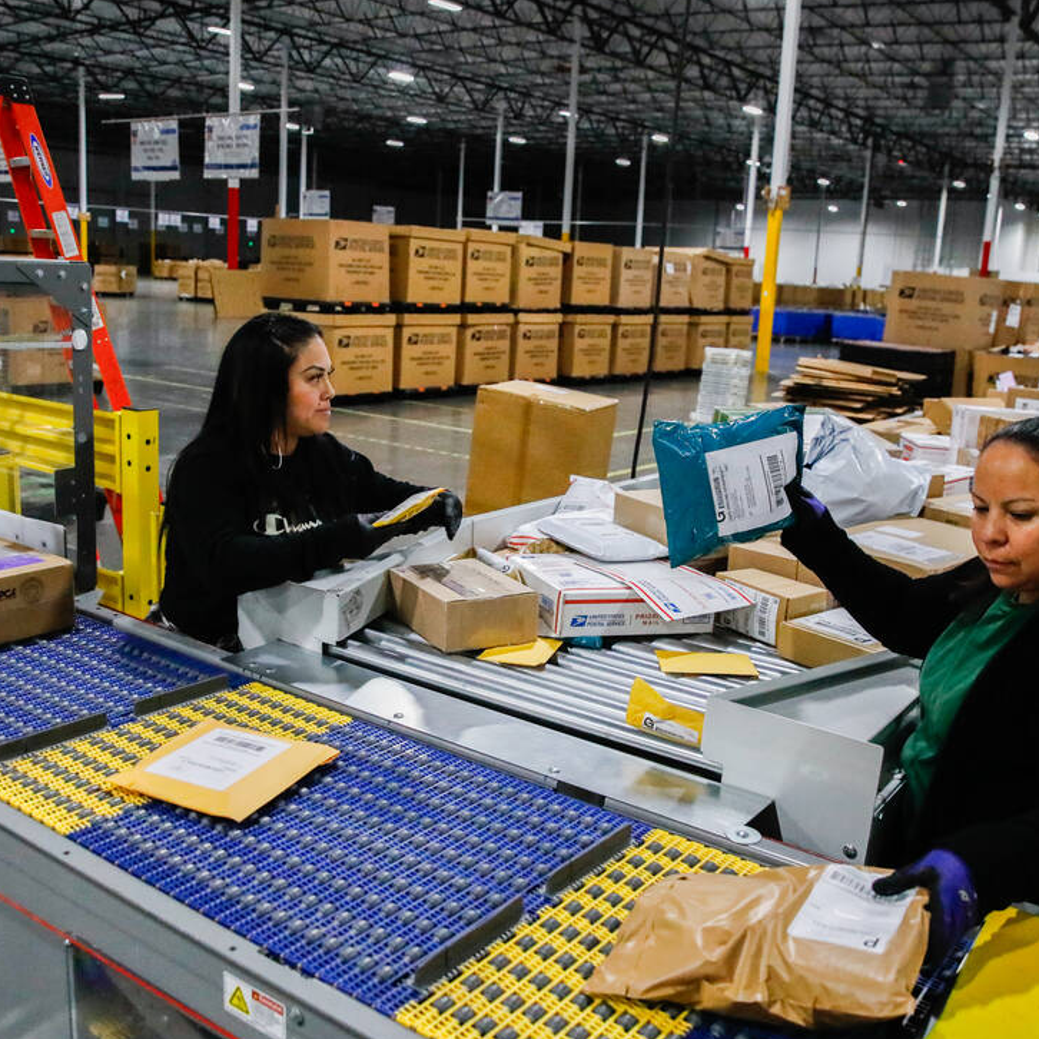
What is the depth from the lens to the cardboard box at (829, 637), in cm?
256.6
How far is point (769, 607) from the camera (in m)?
2.734
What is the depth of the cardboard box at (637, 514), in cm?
321.1
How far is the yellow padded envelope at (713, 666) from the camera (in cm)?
247.3
